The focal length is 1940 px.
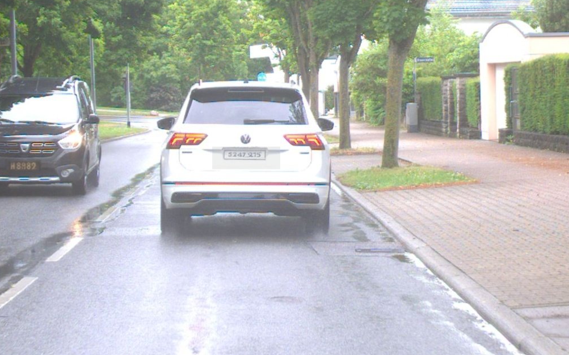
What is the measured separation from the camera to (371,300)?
46.6ft

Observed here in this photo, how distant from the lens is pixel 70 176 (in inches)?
1163

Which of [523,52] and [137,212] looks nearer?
[137,212]

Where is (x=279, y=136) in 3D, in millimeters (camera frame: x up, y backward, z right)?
(411, -19607, -53)

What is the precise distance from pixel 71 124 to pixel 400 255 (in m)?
12.2

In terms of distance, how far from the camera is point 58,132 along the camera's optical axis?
29247mm

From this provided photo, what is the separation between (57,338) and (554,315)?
3.37 meters

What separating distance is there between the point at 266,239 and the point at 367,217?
156 inches

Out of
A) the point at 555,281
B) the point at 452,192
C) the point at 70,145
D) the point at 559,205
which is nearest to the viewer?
the point at 555,281

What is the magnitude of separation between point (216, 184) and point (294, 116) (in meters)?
1.03

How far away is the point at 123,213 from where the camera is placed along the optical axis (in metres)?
24.0

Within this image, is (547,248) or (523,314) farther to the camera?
(547,248)

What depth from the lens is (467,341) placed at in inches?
464

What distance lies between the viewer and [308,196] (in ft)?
64.4

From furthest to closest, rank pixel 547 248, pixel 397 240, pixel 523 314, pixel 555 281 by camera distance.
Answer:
1. pixel 397 240
2. pixel 547 248
3. pixel 555 281
4. pixel 523 314

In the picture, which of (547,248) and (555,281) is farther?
(547,248)

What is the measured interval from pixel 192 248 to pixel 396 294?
456 centimetres

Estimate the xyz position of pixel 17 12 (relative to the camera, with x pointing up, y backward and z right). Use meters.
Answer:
(4.47, -52.77, -7.27)

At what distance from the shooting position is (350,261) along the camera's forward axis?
1731cm

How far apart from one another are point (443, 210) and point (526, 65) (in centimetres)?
2979

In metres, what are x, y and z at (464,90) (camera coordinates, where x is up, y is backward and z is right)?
(3.01, -67.64, 6.28)

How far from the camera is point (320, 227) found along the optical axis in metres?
19.8

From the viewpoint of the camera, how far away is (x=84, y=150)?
1161 inches
